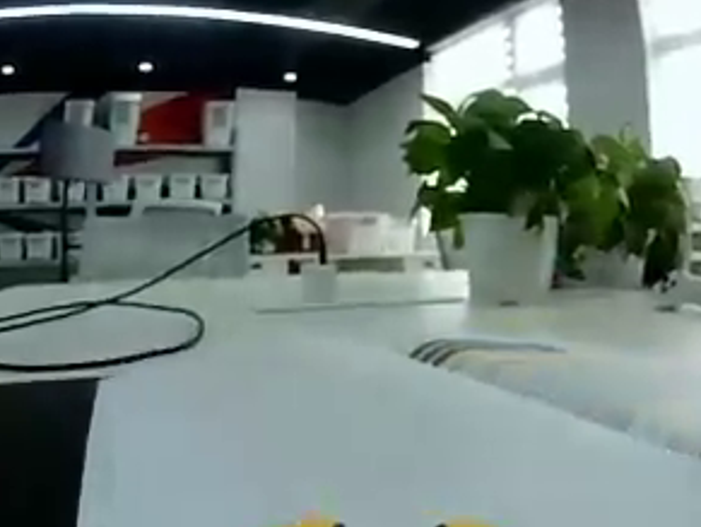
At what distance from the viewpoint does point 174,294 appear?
0.779 m

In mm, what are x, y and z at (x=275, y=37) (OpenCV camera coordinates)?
(-733, -2150, 4479)

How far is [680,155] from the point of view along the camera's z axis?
228.6cm

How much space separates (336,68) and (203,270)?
4313 mm

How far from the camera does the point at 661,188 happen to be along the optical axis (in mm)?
913

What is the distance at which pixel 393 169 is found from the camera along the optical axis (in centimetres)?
493.0

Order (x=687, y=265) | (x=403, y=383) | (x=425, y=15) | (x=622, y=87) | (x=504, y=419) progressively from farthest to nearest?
(x=425, y=15) → (x=622, y=87) → (x=687, y=265) → (x=403, y=383) → (x=504, y=419)

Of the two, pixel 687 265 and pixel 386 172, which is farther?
pixel 386 172

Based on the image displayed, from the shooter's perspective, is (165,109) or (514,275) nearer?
(514,275)

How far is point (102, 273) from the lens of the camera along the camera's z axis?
127.4cm

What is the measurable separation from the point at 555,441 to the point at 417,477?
0.213 ft

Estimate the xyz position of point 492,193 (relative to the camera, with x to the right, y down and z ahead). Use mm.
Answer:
(201, -101, 702)

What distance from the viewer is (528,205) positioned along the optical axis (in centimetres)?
64.9

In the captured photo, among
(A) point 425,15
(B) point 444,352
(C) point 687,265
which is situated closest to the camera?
(B) point 444,352

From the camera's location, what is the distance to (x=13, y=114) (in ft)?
15.084

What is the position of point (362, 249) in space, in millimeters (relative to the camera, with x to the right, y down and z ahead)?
(73, -88, 3127)

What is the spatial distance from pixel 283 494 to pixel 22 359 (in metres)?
0.291

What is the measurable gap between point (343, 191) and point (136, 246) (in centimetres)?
431.0

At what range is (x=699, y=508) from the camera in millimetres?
119

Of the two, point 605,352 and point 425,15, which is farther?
point 425,15

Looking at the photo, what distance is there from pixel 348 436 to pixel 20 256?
5.367 meters

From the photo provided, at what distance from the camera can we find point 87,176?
10.355 feet

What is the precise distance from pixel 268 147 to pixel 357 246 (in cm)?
247.5
